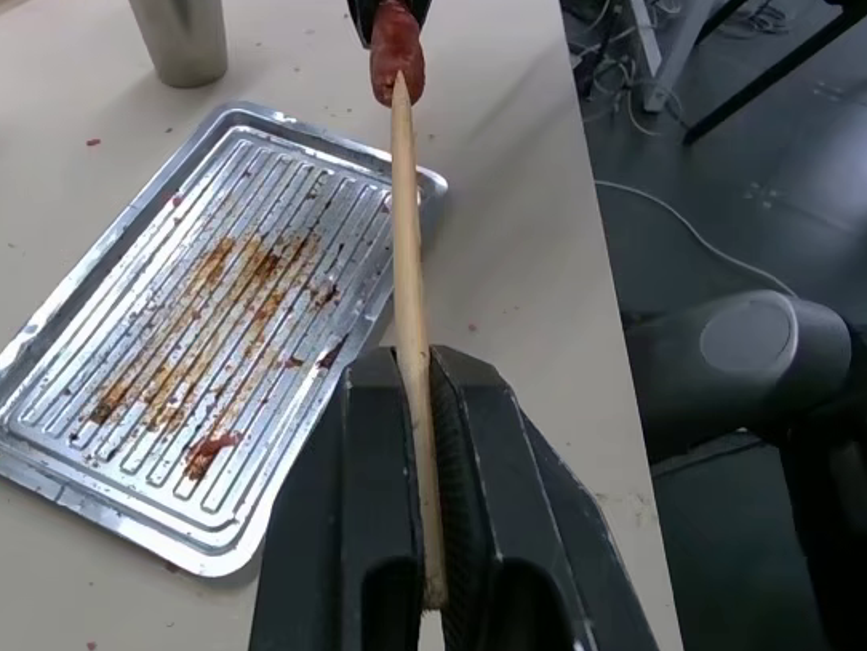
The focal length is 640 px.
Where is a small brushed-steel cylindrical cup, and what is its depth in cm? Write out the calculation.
Location: (173, 10)
Opposite edges: (135, 17), (221, 7)
Size in the image = sqrt((221 - 135)**2 + (17 - 7)**2) = 87 px
Real size ~ 4.7 cm
Depth = focal length * real size / size in the image = 640 * 4.7 / 87 = 34.6 cm
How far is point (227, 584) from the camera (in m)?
0.210
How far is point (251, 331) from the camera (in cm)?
26.7
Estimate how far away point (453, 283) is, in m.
0.279
